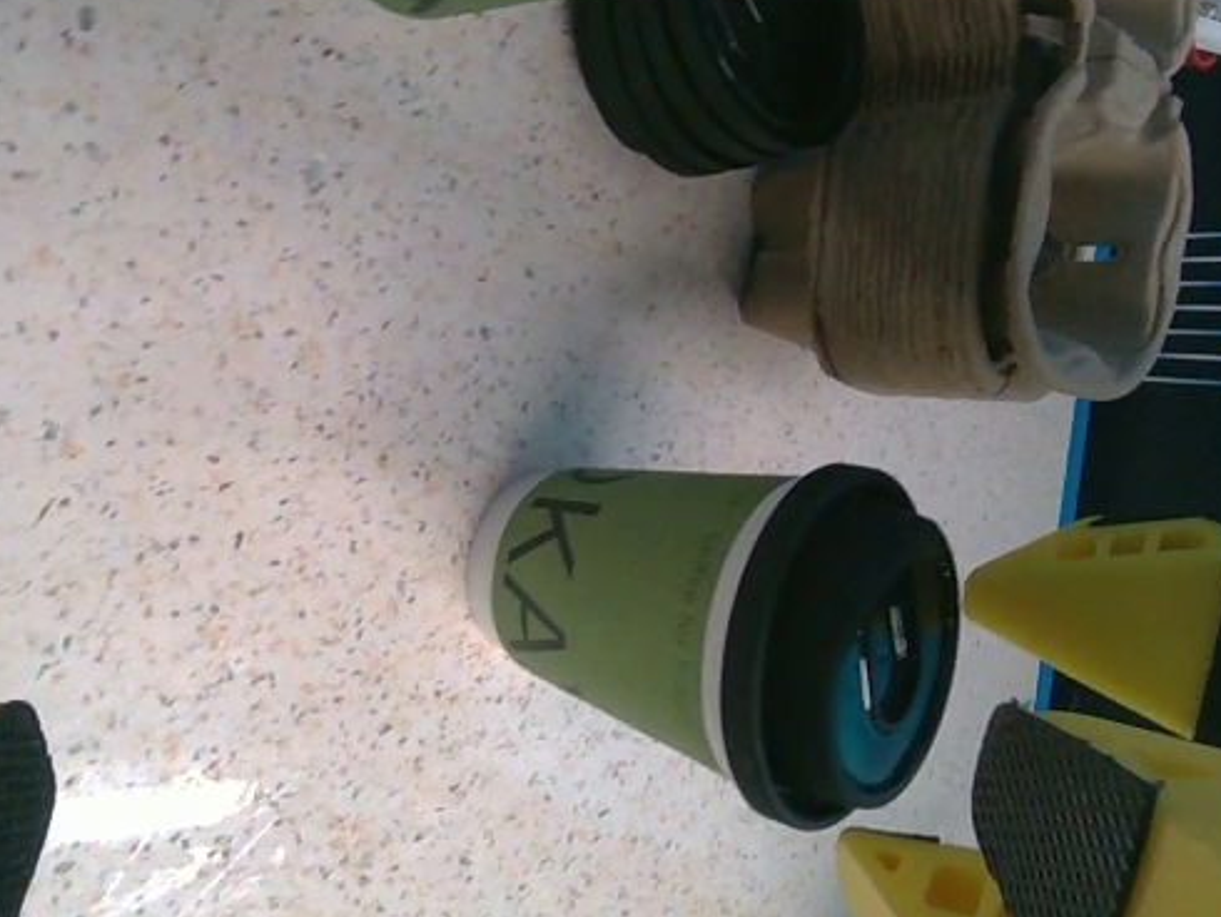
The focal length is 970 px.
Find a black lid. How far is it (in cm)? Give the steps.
Pixel: (843, 624)
Edge pixels: (805, 828), (876, 471)
Size in the image = √((876 - 805)² + (828 - 471)²) = 364 px
True size ≈ 8.5 cm
Depth = focal length × true size / size in the image = 970 × 8.5 / 364 = 22.7 cm
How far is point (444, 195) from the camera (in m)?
0.280
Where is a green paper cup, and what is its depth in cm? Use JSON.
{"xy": [761, 624], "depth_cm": 21.1}
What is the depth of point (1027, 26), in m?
0.310
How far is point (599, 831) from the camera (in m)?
0.351
